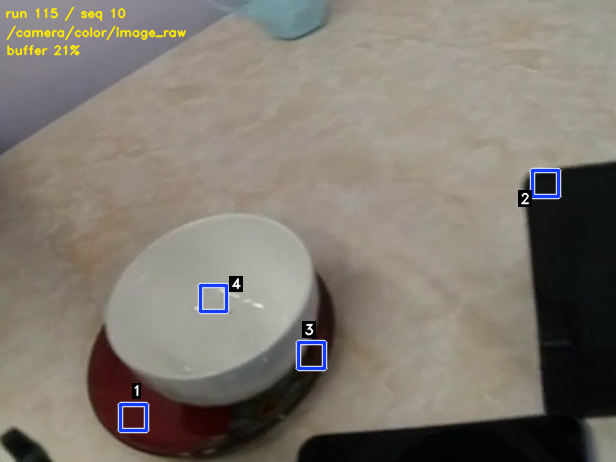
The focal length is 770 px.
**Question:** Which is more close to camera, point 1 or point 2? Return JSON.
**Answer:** {"answer": "point 2"}

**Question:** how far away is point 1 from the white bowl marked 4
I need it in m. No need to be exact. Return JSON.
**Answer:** {"answer_m": 0.09}

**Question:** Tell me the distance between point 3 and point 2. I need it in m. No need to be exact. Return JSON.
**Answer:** {"answer_m": 0.16}

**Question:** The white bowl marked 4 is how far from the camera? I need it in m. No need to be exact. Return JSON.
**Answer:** {"answer_m": 0.47}

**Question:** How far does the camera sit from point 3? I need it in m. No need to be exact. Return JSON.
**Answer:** {"answer_m": 0.42}

